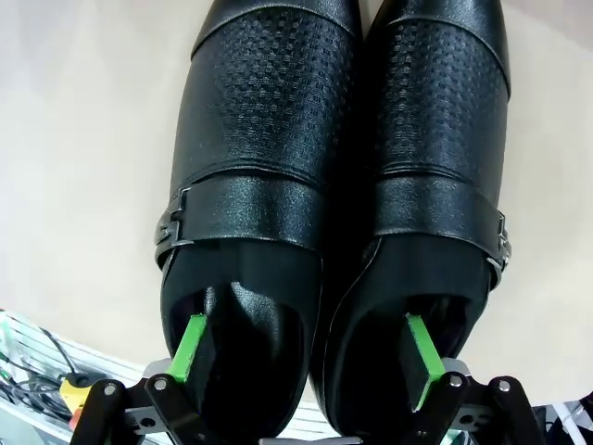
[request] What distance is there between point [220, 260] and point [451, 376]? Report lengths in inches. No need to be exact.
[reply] 3 inches
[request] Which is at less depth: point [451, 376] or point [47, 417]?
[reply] Point [451, 376]
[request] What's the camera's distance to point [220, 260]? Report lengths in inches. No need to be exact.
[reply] 4 inches
